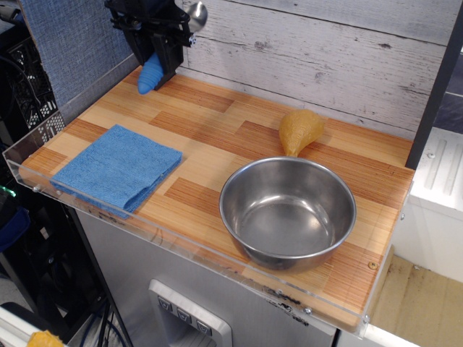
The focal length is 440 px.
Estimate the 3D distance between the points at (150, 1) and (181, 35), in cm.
4.0
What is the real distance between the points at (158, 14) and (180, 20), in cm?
2.6
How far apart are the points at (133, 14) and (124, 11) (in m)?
0.015
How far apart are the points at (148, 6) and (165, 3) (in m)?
0.023
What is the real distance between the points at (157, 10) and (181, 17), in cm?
2.9
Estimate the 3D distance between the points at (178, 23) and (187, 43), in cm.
2.2
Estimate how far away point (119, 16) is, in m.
0.450
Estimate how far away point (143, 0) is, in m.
0.394
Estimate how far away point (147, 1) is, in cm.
39.8
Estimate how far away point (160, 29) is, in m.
0.426
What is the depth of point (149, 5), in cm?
40.2
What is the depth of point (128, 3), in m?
0.407
